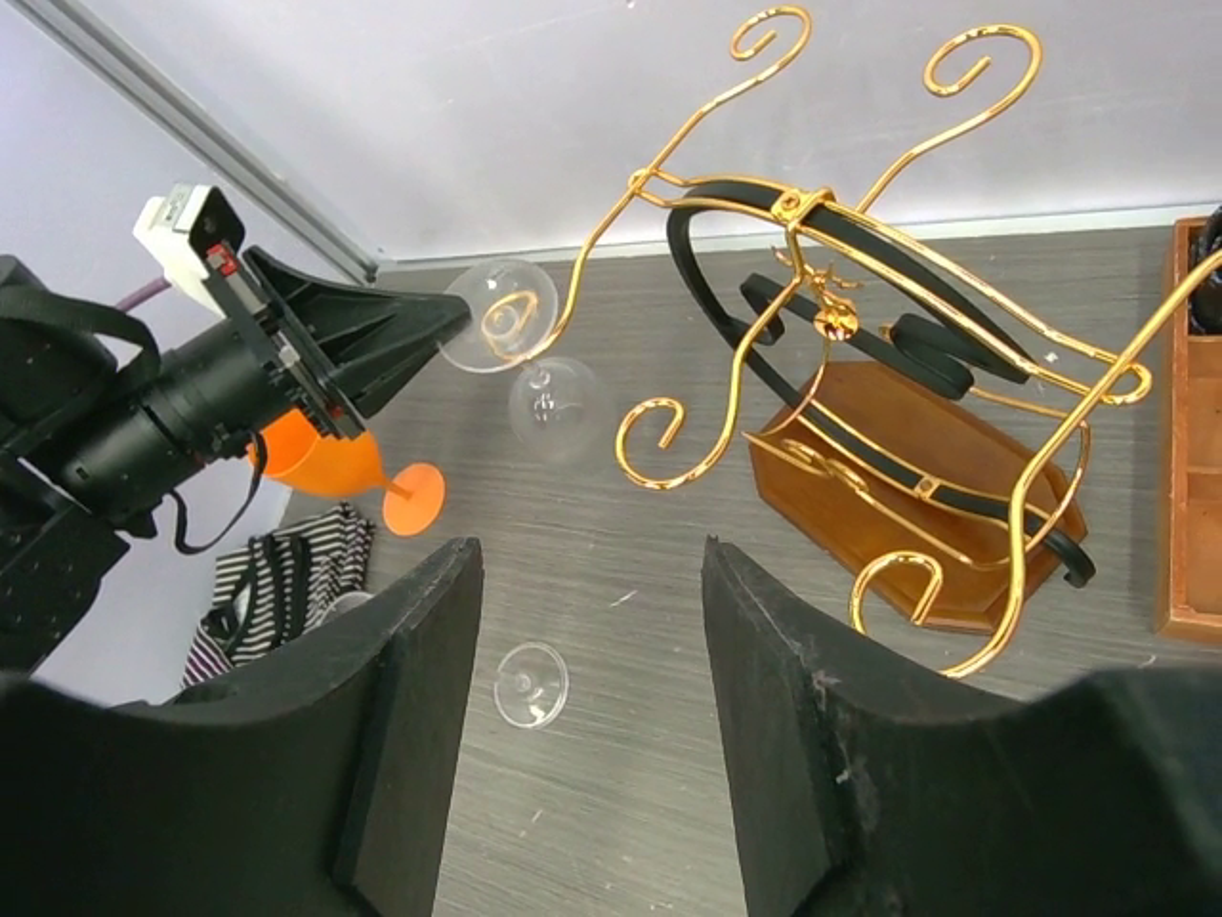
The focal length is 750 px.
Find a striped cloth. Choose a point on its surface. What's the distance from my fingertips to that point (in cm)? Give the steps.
Where the fingertips would meet: pixel (589, 557), depth ≈ 14.9 cm
Striped cloth: pixel (273, 587), depth ≈ 74.8 cm
Ahead = object depth - fingertip depth = 74.8 - 14.9 = 59.9 cm
Right of the fingertips ≈ -32.5 cm
Down from the fingertips ≈ 10.2 cm
Straight-line distance = sqrt(ahead^2 + right^2 + down^2) = sqrt(59.9^2 + (-32.5)^2 + 10.2^2) = 68.9 cm
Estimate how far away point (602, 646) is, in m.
0.589
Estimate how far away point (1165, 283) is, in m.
0.507
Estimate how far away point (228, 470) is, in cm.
81.3
